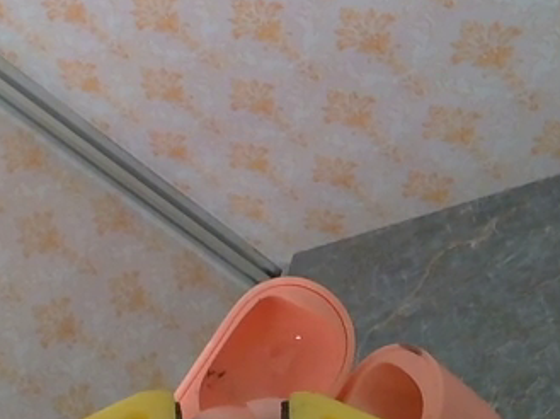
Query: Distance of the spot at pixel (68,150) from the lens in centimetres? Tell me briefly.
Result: Estimated at 74.6 centimetres.
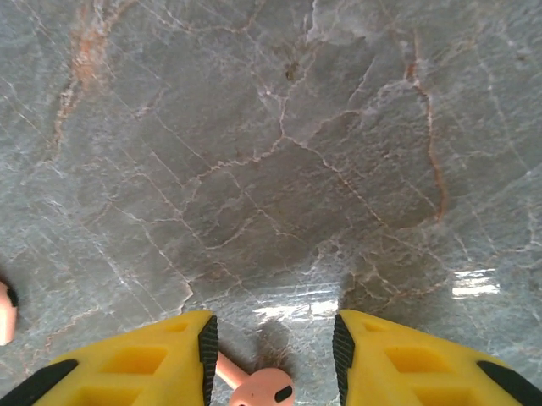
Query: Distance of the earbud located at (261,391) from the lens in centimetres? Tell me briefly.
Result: Estimated at 10.2 centimetres.
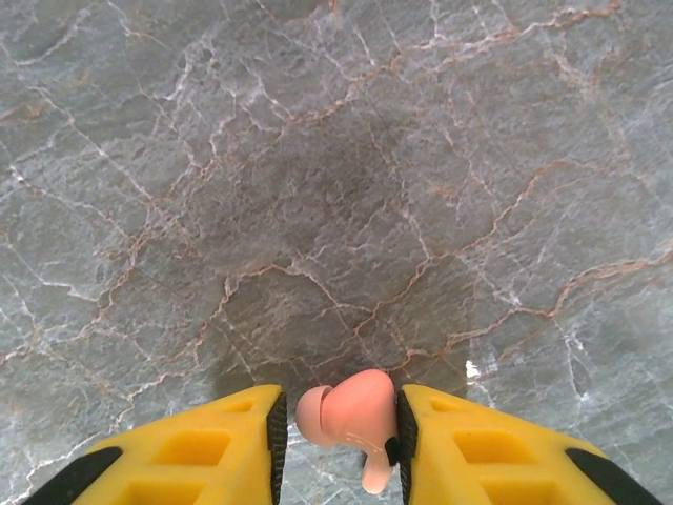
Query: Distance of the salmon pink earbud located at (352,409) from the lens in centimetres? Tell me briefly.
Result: Estimated at 8.7 centimetres.
